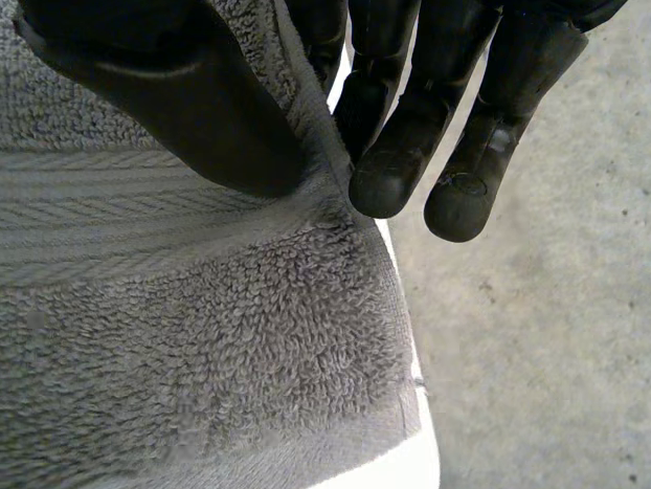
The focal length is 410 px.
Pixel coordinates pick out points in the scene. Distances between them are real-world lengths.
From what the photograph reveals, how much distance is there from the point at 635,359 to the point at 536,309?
0.107 m

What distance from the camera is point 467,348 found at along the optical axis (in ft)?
1.726

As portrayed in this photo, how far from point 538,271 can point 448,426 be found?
235 mm

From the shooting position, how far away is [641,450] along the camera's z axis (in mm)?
444

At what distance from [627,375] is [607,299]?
8.3 cm

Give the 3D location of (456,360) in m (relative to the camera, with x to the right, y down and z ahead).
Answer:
(0.170, 0.150, 0.534)

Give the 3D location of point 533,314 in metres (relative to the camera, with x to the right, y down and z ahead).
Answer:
(0.246, 0.083, 0.487)

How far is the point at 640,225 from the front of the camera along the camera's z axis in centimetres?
43.1

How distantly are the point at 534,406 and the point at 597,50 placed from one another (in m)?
0.409

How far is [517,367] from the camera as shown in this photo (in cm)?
49.9

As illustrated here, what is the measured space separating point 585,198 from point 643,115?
9.7cm

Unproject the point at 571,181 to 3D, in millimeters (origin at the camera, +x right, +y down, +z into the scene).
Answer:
(276, -70, 458)

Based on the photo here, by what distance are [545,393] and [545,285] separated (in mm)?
129

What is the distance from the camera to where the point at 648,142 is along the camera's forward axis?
423mm

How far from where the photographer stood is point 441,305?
0.539 meters

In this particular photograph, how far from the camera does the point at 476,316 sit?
20.41 inches

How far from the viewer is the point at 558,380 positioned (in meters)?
0.478

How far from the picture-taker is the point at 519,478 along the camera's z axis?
50.6 cm
